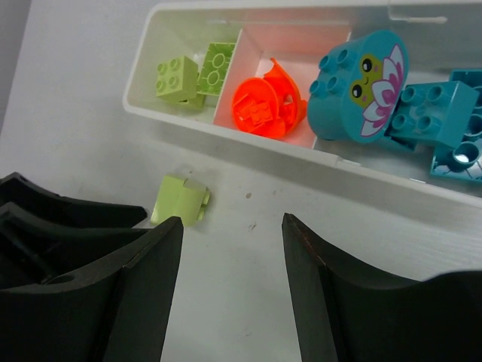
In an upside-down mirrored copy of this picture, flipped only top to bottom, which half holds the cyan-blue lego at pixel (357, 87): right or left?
right
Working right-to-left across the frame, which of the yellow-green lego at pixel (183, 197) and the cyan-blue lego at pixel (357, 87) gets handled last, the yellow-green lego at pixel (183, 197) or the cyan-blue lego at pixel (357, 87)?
the yellow-green lego
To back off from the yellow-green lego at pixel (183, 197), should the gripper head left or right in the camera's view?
right
